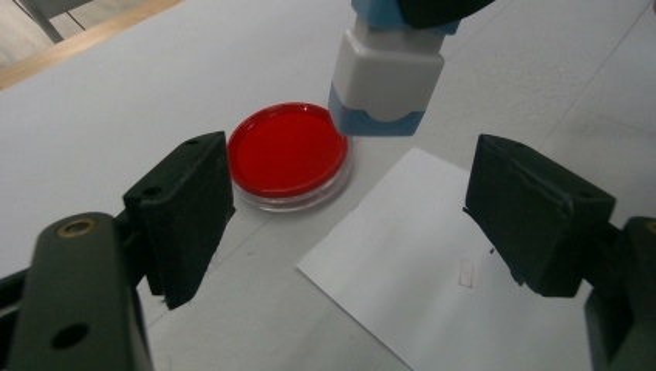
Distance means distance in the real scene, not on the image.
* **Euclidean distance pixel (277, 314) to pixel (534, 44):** 0.276 meters.
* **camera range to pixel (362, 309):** 0.154 meters.
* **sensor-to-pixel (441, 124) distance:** 0.220 meters.
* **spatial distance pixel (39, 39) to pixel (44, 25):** 0.589 meters.
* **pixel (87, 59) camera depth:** 0.320 meters.
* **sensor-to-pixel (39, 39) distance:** 1.647 meters.
